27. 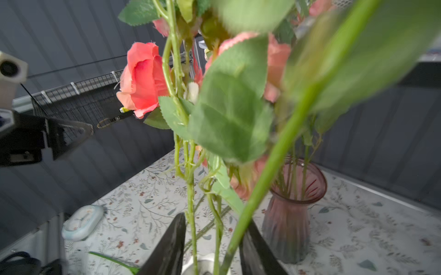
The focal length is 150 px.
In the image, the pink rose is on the left.
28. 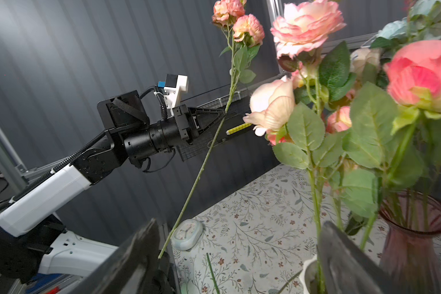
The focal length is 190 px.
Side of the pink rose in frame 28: right.
